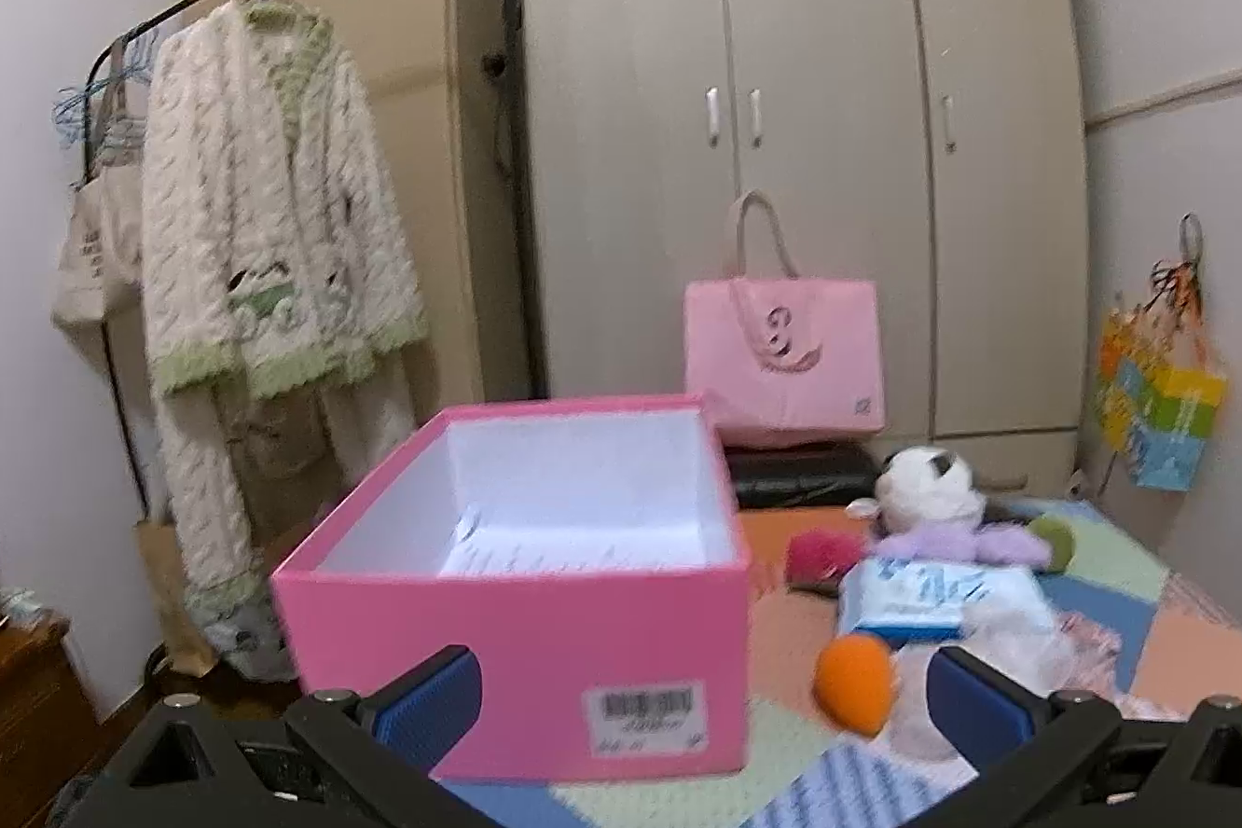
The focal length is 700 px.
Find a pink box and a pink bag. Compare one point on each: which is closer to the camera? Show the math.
Pink box: pixel (572, 543), depth ≈ 54.3 cm
Pink bag: pixel (779, 358), depth ≈ 110.0 cm
Comparison: 54.3 < 110.0
Answer: pink box
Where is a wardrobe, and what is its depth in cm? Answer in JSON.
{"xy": [883, 72], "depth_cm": 104.3}
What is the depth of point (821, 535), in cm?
45.5
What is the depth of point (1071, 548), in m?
0.453
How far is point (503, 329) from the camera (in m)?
1.397
